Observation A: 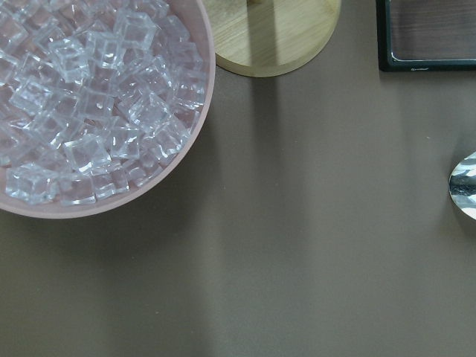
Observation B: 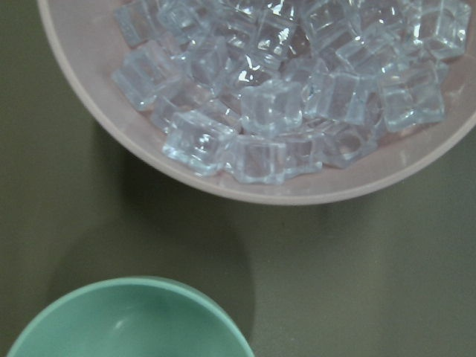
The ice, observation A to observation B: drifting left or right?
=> right
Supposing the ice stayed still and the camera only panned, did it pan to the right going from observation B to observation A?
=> yes
